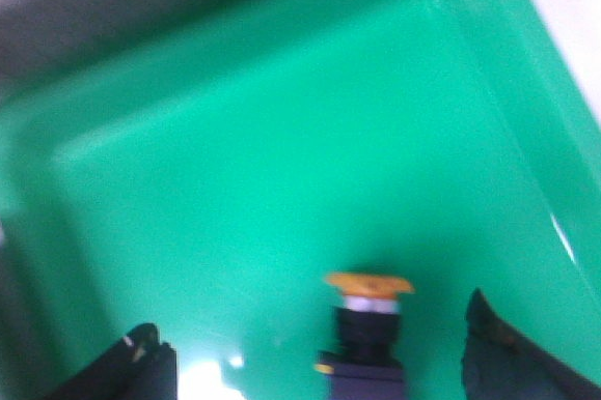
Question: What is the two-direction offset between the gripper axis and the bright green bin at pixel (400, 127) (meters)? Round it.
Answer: right: 0.04 meters, up: 0.02 meters

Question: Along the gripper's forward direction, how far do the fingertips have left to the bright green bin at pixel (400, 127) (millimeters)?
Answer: 163 millimeters

